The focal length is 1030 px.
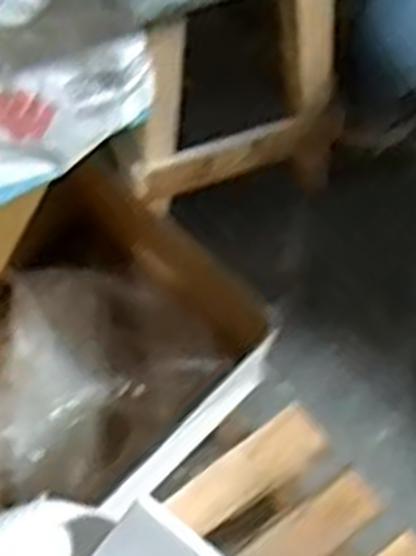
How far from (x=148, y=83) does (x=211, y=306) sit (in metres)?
0.308

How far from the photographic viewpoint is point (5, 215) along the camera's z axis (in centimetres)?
109.6

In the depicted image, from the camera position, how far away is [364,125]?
142.4 centimetres

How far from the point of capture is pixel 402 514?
4.507 feet

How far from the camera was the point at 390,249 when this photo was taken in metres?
1.390

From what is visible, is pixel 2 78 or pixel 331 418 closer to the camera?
pixel 2 78

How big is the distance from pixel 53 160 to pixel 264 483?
0.483 meters

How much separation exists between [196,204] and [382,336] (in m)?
0.352

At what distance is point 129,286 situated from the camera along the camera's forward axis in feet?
4.082

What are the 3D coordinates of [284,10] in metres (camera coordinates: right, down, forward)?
(0.079, -0.275, 1.068)

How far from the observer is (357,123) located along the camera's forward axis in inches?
56.18

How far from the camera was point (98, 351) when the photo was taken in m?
1.313

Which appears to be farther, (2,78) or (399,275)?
(399,275)

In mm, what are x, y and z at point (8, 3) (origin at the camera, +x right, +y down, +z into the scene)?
(-177, -243, 919)

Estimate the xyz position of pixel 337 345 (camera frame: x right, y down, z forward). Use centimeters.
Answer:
(17.7, 9.3, 141.6)

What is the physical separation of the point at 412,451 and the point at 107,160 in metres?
0.569

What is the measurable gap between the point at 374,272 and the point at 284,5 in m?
0.459

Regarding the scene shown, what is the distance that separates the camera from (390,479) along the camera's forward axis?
1382 millimetres

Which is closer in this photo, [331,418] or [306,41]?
[306,41]

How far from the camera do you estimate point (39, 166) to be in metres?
1.066

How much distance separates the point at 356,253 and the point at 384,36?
0.324 m
